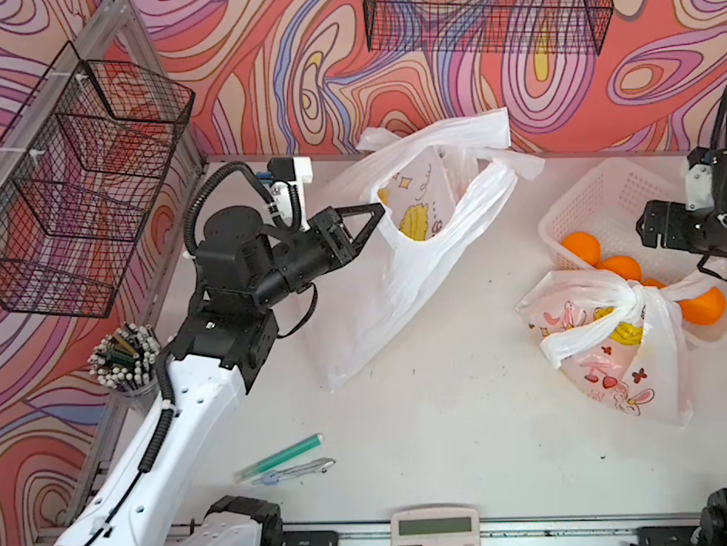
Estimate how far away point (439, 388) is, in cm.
90.9
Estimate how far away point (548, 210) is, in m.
1.001
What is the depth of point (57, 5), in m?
0.827
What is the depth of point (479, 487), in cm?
81.7
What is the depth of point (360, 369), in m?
0.823
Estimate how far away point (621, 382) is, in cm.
82.6
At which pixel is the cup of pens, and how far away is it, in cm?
(119, 354), 77.1 cm
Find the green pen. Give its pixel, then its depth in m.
(243, 472), 0.812 m
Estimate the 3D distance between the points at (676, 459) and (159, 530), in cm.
70.2
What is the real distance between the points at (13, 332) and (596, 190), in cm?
94.1
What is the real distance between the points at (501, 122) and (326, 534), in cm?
60.4
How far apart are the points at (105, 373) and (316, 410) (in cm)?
27.9
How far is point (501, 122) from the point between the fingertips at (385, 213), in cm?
20.1
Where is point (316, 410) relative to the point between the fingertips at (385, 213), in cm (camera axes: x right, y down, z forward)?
-11.1, 28.5, 10.7
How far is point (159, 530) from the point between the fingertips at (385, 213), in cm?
39.5
